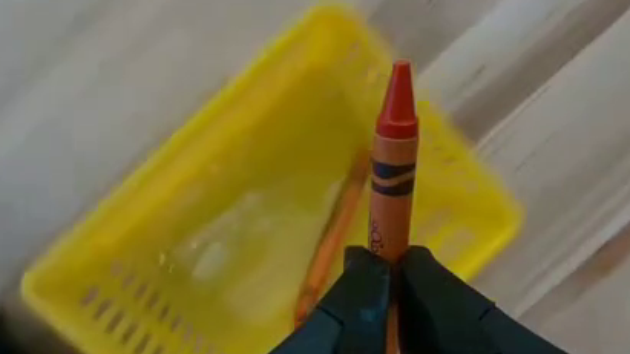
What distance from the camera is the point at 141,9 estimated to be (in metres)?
0.221

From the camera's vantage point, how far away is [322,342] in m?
0.063

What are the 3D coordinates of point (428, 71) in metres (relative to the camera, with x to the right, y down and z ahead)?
(0.054, -0.050, 0.232)

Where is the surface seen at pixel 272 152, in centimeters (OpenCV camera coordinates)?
(-1.9, -1.1, 23.1)

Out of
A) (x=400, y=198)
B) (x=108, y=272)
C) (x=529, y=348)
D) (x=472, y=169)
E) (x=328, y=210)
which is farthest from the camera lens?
(x=328, y=210)

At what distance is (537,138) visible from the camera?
0.788 feet

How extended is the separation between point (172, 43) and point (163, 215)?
0.077 metres

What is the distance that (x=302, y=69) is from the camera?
22.1cm

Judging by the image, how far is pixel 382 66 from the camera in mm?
180

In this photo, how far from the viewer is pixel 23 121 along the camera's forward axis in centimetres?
22.6

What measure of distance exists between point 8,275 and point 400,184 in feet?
0.721

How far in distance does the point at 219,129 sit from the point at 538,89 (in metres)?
0.153

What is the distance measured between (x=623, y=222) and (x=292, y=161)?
177 mm

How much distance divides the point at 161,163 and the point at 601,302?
23.5 centimetres

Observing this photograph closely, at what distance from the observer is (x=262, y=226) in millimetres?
236

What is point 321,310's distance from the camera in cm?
7.3

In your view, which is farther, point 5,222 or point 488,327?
point 5,222

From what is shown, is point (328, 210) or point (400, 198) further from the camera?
point (328, 210)

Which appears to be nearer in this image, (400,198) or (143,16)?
(400,198)

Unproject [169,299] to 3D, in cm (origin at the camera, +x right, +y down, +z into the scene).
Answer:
(-6.7, 5.7, 23.2)

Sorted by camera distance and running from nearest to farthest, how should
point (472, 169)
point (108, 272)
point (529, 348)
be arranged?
1. point (529, 348)
2. point (472, 169)
3. point (108, 272)

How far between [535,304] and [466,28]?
0.483ft

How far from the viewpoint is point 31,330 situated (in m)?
0.240
